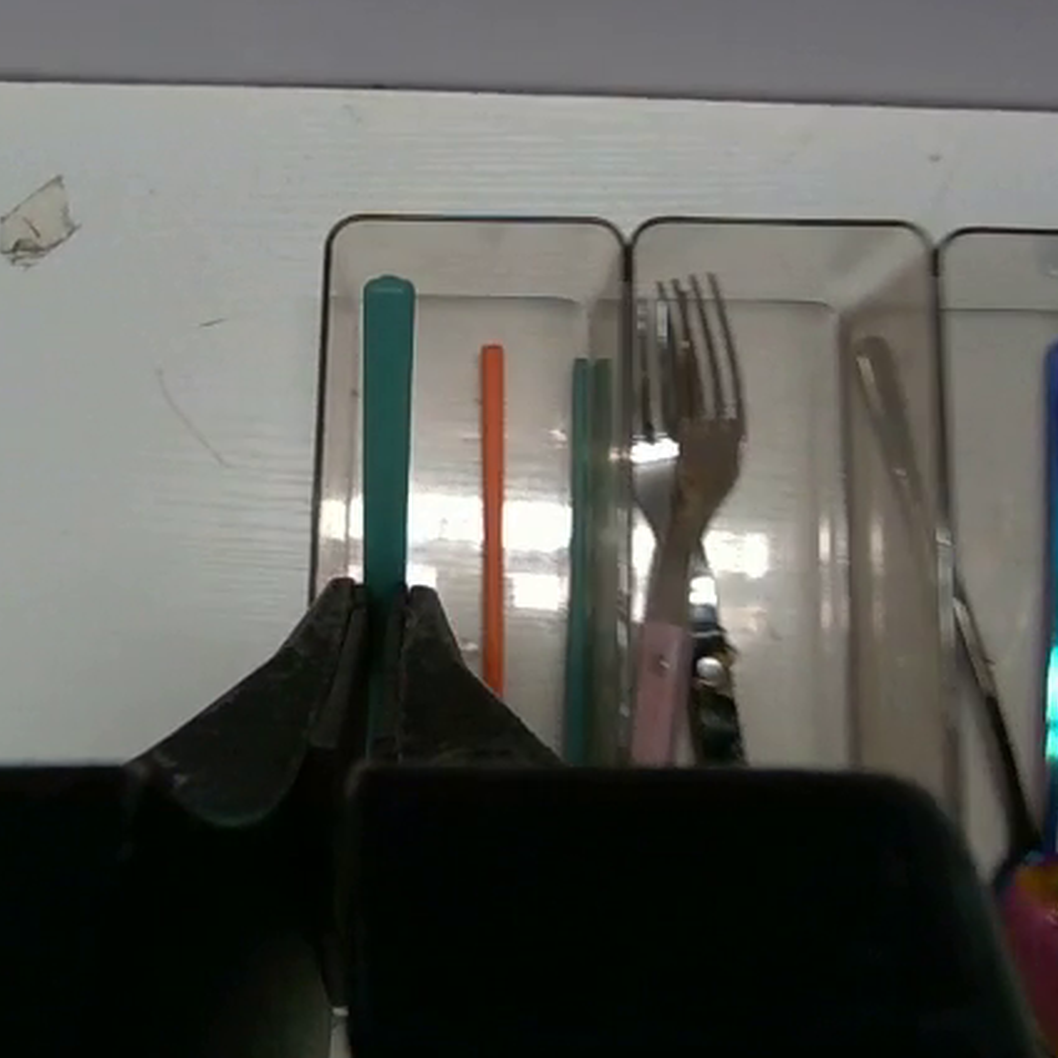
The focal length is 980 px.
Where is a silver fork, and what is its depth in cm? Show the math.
Location: (690, 407)
Opposite edges: (686, 696), (692, 278)
Apparent size = sqrt((692 - 686)^2 + (696 - 278)^2) = 418 px
Physical size: about 12.4 cm
Depth = focal length * physical size / apparent size = 980 * 12.4 / 418 = 29.1 cm
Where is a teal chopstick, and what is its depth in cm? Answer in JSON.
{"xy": [384, 501], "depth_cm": 14.8}
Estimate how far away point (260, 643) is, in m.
0.30
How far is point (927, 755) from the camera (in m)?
0.29
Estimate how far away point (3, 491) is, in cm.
31.3
